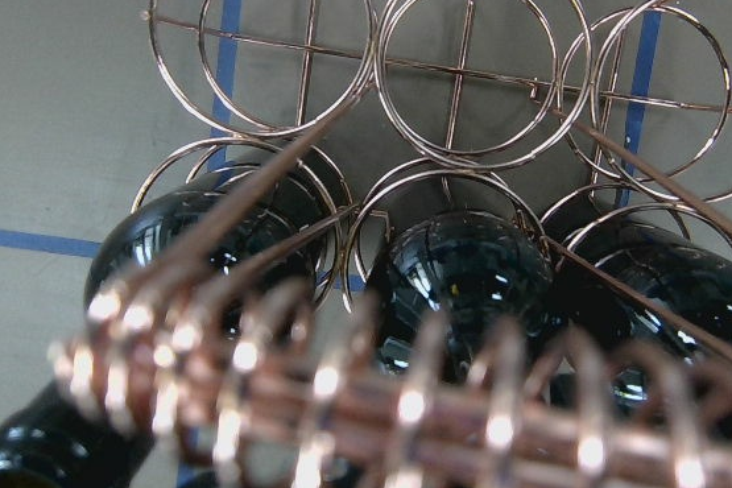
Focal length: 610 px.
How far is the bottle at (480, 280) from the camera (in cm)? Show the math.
Actual size: about 6.1 cm
Endpoints: (377, 334), (539, 250)
Apparent size = sqrt((539 - 377)^2 + (334 - 250)^2) = 182 px
Depth = focal length * actual size / apparent size = 610 * 6.1 / 182 = 20.4 cm
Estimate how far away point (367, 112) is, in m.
0.35
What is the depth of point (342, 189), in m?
0.35
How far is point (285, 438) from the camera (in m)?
0.13
